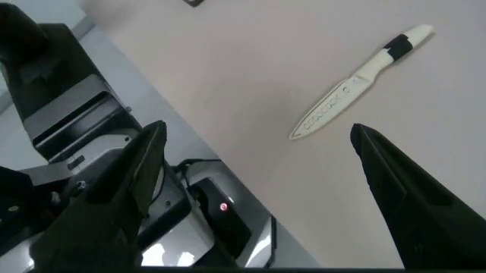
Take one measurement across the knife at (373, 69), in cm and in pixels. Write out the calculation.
Physical span ≈ 21.6 cm
Opposite edges: (291, 140), (424, 25)
Span in the image = √((424 - 291)² + (140 - 25)²) = 176 px
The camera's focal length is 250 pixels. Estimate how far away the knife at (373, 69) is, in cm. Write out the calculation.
Distance = focal length × physical span / span in the image = 250 × 21.6 / 176 = 30.7 cm
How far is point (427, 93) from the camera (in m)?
0.281
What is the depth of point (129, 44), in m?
0.443
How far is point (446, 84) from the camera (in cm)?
27.9
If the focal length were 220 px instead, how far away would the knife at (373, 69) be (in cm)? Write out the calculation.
Distance = focal length × physical span / span in the image = 220 × 21.6 / 176 = 27.0 cm
